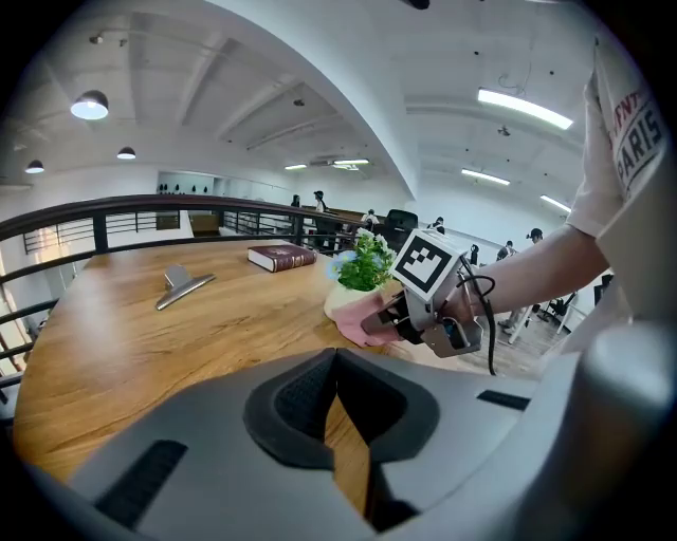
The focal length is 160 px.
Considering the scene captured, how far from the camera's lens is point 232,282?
14.24 inches

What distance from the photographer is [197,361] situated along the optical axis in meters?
0.15

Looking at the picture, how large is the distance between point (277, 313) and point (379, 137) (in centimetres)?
237.0

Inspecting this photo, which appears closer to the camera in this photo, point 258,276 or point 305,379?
point 305,379

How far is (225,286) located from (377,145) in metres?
2.48

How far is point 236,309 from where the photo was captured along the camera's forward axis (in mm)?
274

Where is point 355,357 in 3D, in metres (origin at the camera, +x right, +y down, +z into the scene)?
(0.013, 0.054, 0.091)

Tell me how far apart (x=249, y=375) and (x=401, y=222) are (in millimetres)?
1570

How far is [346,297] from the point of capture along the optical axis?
0.29 m

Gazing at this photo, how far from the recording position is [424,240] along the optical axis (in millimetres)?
169

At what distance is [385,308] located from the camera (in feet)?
0.77

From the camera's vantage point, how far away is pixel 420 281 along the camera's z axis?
0.17 meters

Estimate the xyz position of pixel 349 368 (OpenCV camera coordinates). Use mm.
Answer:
(9, 59, 87)

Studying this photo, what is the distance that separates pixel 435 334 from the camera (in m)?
0.17

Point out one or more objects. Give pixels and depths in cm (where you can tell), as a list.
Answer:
- grey metal clip (181, 284)
- black railing (115, 215)
- dark red book (282, 258): 50.0 cm

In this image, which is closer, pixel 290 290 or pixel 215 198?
pixel 290 290

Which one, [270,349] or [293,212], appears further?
[293,212]

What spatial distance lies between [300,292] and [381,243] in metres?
0.23
